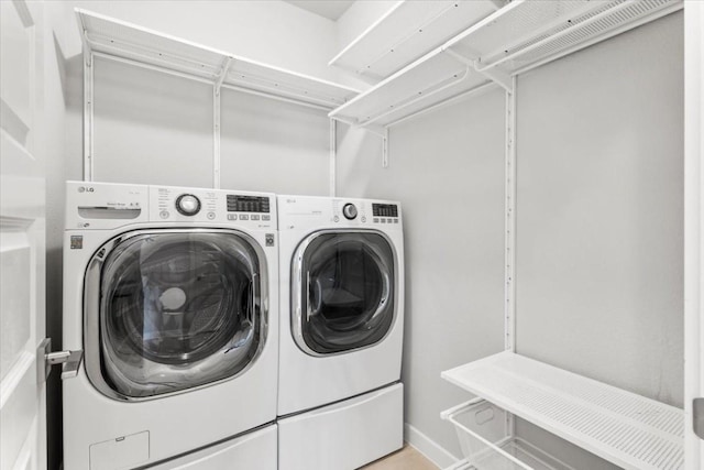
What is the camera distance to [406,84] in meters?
1.61

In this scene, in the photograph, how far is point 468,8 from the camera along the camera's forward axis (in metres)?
1.43

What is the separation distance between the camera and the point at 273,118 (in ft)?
7.75

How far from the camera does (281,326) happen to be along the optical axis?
153 cm

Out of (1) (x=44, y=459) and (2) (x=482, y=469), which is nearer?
(1) (x=44, y=459)

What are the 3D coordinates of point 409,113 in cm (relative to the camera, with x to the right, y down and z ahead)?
(35, -73, 198)

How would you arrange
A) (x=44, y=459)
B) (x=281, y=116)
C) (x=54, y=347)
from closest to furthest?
1. (x=44, y=459)
2. (x=54, y=347)
3. (x=281, y=116)

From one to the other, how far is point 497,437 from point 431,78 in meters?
1.66

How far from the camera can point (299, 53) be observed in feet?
8.23

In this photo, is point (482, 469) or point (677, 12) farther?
point (482, 469)

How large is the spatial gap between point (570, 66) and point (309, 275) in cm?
140

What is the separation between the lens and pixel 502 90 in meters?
1.52

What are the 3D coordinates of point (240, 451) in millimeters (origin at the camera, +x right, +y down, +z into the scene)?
(-494, 959, 1454)

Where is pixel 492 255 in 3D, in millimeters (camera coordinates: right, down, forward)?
(663, 99, 1553)

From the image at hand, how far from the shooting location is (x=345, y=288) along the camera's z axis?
1792 millimetres

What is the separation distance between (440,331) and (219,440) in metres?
1.19

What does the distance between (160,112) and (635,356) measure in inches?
100

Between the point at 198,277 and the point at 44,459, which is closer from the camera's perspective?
the point at 44,459

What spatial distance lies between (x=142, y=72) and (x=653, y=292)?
8.58 ft

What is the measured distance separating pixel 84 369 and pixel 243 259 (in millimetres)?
667

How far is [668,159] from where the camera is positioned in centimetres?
103

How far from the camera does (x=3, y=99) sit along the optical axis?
528 millimetres

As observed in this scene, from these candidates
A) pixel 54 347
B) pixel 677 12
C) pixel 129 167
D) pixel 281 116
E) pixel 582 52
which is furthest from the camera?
pixel 281 116
